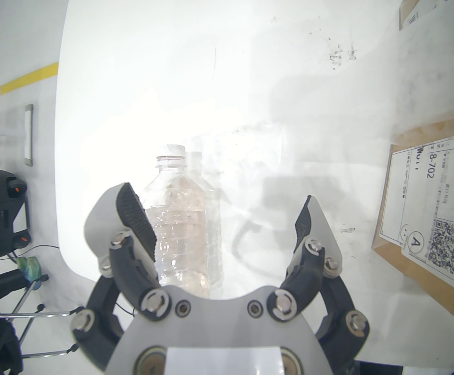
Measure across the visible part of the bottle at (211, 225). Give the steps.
Real size ≈ 16.1 cm
Endpoints: (197, 152), (222, 282)
Size in pixels = √((222 - 197)² + (282 - 152)²) = 132 px
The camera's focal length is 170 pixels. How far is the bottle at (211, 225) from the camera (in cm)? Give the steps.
Depth = focal length × real size / size in pixels = 170 × 16.1 / 132 = 20.7 cm
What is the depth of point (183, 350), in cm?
5.3
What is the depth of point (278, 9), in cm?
15.9
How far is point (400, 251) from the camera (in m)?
0.12
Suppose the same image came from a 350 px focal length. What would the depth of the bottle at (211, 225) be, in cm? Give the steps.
Depth = focal length × real size / size in pixels = 350 × 16.1 / 132 = 42.7 cm
